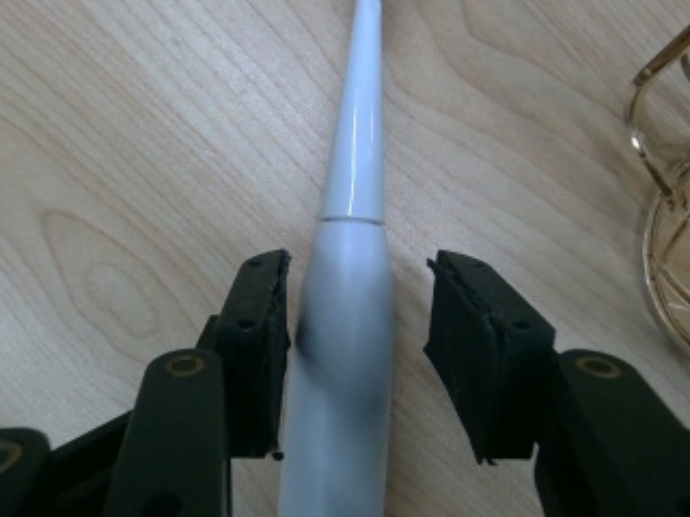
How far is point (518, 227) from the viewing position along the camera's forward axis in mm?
128

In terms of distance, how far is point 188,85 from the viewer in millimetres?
126

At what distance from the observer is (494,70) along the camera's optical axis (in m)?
0.129

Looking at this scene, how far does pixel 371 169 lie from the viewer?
94 millimetres

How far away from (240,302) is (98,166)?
0.077m

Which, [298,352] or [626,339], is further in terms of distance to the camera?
[626,339]

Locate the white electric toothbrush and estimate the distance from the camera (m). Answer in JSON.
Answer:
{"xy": [346, 313], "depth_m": 0.088}

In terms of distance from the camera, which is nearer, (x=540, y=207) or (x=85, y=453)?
(x=85, y=453)

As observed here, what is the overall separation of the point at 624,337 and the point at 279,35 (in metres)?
0.123

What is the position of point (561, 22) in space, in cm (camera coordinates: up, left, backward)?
(6.4, -5.9, -13.0)

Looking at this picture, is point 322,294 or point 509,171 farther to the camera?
point 509,171

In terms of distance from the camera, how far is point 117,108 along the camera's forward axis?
0.126 meters

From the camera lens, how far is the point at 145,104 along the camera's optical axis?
4.96 inches

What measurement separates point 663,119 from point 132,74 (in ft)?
0.466

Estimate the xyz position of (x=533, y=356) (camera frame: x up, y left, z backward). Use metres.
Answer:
(-0.015, -0.028, -0.071)

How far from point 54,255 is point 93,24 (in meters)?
0.065

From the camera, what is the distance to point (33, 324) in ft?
0.403

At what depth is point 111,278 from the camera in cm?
12.4
